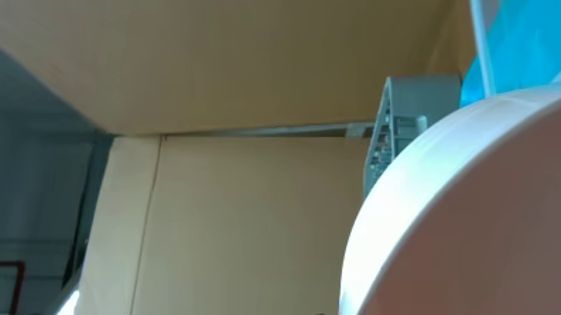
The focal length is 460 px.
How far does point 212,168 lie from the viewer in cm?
128.4

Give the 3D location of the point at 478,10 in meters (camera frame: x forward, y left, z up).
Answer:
(0.252, -0.113, 0.084)

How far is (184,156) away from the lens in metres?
1.308

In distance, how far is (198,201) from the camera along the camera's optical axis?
125.6 cm

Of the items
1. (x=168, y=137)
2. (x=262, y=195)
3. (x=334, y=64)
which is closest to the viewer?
(x=334, y=64)

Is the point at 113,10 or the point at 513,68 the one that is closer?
the point at 513,68

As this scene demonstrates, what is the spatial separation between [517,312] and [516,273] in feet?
0.044

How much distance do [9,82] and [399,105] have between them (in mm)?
3111

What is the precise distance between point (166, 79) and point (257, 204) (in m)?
0.428

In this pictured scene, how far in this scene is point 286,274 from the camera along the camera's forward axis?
3.803 ft

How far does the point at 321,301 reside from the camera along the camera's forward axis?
3.679 feet

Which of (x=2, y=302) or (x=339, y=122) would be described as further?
(x=2, y=302)

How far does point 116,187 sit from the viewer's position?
4.264 feet

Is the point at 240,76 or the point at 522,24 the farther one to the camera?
the point at 240,76

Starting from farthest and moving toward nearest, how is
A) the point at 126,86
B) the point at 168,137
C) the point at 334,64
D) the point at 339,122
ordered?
the point at 168,137
the point at 339,122
the point at 126,86
the point at 334,64

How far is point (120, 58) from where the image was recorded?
2.898 ft

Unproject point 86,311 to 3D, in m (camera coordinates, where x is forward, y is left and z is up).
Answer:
(1.195, 0.477, -0.385)

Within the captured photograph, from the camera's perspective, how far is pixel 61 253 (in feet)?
10.387

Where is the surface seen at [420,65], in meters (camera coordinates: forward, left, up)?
(0.878, -0.275, 0.180)

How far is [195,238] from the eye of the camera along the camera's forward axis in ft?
4.014

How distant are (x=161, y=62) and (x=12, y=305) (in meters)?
2.779

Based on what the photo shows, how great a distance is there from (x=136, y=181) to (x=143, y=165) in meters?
0.047

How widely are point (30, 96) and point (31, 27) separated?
2.675 m
